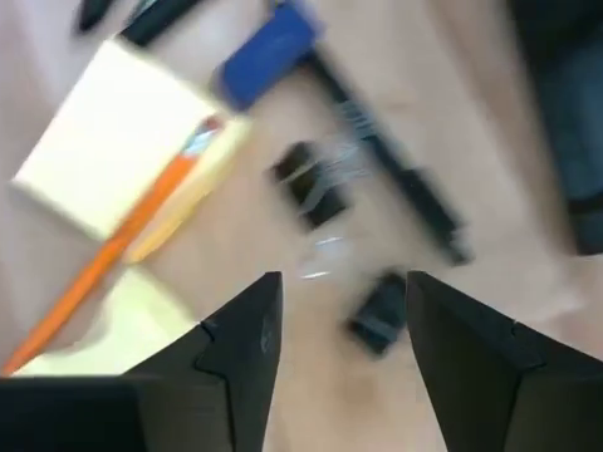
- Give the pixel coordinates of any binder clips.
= column 310, row 183
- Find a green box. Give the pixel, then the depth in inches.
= No green box in view
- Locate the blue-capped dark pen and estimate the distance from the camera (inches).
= column 328, row 94, 6.9in
